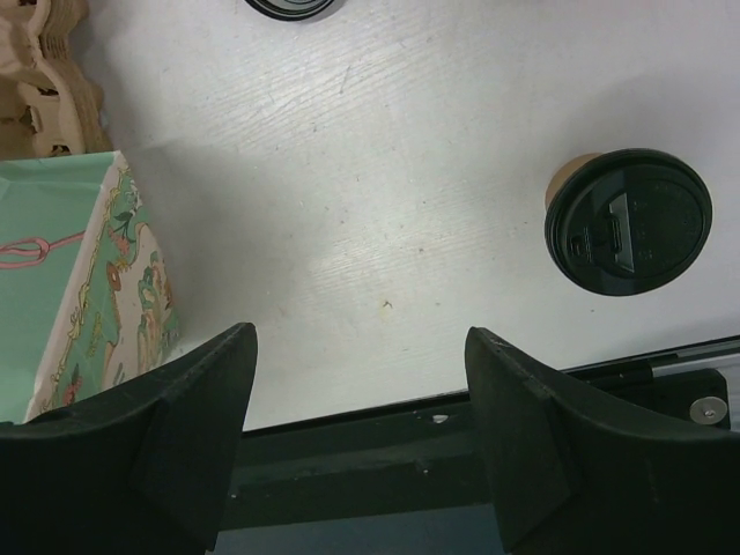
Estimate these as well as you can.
Along the gripper's pointing direction, the black lid near (628, 222) lies ahead of the fingertips by 4.2 in.
The TCP must translate sideways to align with the black lid near (628, 222), by 6.0 in right.
